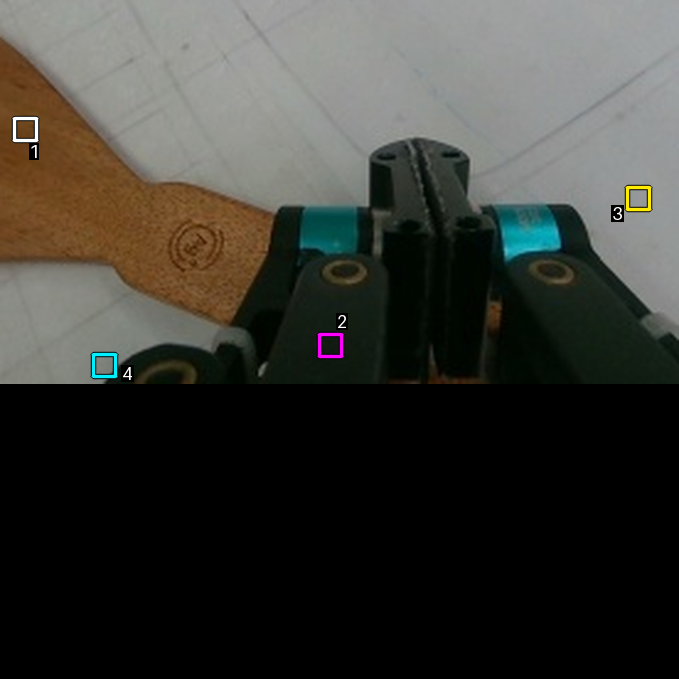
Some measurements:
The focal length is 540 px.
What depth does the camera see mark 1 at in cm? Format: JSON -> {"answer_cm": 13.3}
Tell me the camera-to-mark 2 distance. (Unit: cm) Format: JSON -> {"answer_cm": 5.4}
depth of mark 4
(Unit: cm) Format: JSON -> {"answer_cm": 11.6}
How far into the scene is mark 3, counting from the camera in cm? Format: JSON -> {"answer_cm": 11.2}
